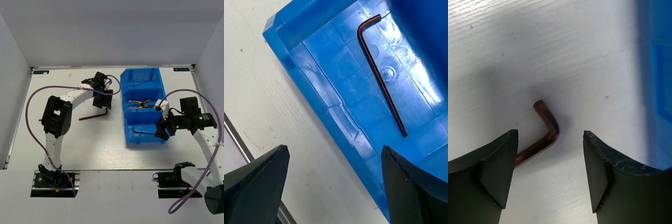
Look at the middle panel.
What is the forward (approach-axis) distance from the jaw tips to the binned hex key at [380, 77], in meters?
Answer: around 0.141 m
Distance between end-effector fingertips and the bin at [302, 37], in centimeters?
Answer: around 18.4 cm
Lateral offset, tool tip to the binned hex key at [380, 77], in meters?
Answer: right: 0.048 m
